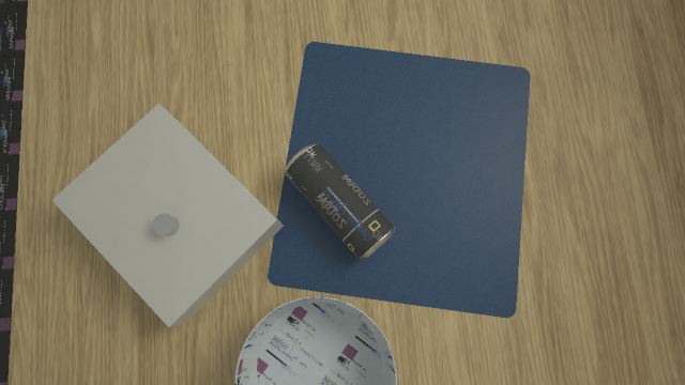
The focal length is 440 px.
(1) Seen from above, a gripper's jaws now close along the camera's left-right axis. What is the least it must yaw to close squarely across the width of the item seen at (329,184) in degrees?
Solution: 40
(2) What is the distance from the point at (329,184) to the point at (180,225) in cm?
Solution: 16
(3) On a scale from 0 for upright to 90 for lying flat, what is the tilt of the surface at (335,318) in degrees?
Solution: 90
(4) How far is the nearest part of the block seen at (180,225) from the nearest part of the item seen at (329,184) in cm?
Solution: 4
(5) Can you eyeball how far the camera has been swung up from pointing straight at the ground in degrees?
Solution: 11
